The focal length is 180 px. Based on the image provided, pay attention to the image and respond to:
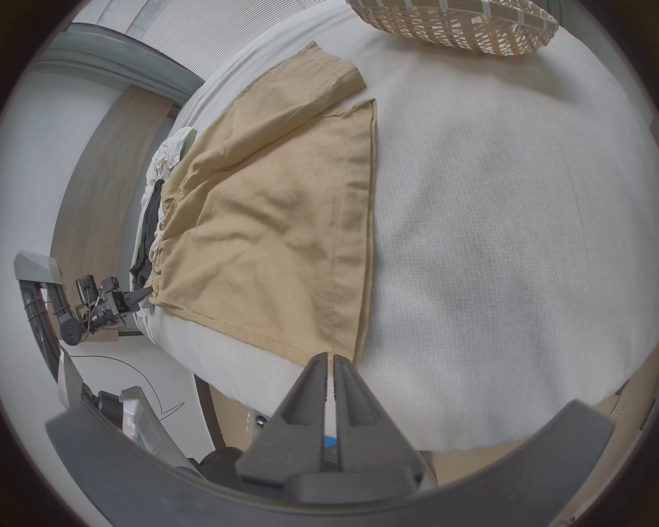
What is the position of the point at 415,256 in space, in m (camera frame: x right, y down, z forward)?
(0.056, -0.005, 0.108)

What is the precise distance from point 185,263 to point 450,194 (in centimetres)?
35.5

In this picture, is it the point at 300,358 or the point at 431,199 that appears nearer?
the point at 431,199

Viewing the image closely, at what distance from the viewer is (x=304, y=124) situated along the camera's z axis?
0.531ft

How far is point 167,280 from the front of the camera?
0.862 feet

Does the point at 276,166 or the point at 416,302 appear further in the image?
the point at 276,166

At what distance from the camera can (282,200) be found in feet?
0.524

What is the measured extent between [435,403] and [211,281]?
0.268 meters

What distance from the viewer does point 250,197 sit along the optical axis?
0.584 feet

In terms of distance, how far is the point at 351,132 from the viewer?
0.445ft

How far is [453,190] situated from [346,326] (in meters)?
0.119

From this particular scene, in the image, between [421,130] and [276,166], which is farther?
[276,166]

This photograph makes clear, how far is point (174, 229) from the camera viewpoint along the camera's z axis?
0.859 ft

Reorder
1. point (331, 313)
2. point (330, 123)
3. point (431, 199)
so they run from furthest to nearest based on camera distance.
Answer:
point (330, 123), point (331, 313), point (431, 199)

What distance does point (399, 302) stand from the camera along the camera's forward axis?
4.35 inches

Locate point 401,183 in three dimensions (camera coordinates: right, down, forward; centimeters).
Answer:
(5.2, -5.7, 11.4)

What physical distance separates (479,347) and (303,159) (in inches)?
8.10

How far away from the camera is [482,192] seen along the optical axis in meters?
0.088

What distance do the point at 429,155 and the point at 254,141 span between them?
0.613 feet

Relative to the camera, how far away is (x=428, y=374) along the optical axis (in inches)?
3.79

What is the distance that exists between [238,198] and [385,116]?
0.577 ft

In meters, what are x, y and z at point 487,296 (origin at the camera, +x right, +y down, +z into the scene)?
(0.097, 0.020, 0.085)

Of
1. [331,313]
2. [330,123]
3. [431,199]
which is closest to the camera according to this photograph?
[431,199]
